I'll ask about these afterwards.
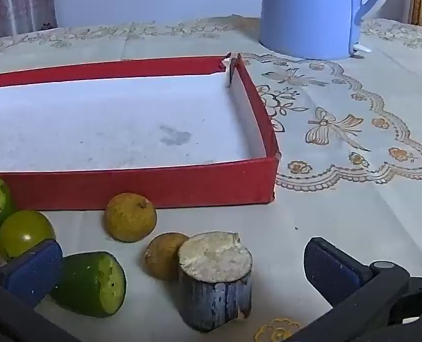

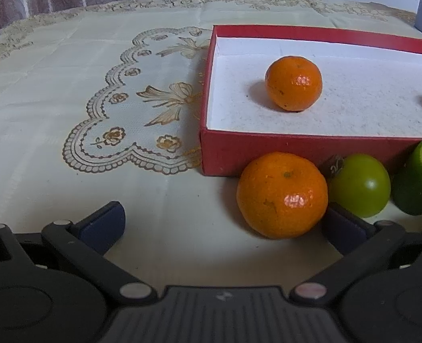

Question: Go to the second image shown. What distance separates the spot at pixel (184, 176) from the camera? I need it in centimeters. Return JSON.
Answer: {"value_cm": 18.2}

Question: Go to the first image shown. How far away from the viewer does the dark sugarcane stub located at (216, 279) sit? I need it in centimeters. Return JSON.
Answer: {"value_cm": 15.5}

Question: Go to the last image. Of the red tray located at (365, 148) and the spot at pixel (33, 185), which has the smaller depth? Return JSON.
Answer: {"value": "red tray located at (365, 148)"}

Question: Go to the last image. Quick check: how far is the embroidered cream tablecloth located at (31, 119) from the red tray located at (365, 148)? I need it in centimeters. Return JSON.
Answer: {"value_cm": 26.5}

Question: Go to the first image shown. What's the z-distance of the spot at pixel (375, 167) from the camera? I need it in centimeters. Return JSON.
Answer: {"value_cm": 28.1}

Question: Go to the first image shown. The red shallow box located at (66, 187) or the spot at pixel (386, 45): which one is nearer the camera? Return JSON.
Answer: {"value": "red shallow box located at (66, 187)"}

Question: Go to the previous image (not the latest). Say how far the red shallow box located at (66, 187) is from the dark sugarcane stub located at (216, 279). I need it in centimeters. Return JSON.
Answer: {"value_cm": 11.3}

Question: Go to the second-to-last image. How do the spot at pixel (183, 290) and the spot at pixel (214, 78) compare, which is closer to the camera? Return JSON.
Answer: {"value": "spot at pixel (183, 290)"}

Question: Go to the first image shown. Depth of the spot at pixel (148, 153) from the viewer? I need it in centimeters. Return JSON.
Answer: {"value_cm": 29.1}

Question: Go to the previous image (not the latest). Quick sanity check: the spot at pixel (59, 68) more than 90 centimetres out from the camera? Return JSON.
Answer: {"value": false}

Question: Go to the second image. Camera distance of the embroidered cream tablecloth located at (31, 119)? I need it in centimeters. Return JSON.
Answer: {"value_cm": 23.3}

